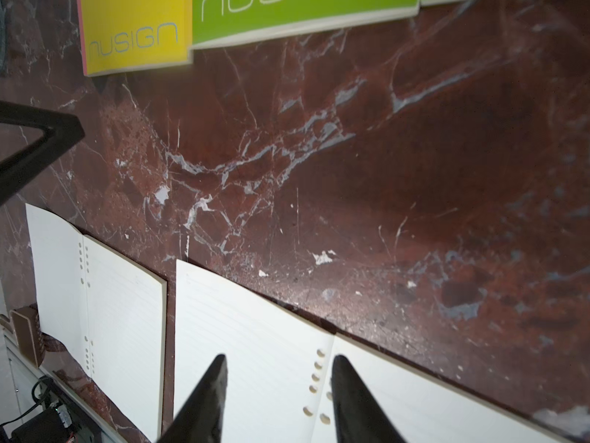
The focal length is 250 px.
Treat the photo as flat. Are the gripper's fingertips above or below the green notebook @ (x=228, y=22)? below
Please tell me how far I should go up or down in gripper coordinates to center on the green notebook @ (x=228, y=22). 4.8 in up
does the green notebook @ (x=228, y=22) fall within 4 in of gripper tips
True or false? false
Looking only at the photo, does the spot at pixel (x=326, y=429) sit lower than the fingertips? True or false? true
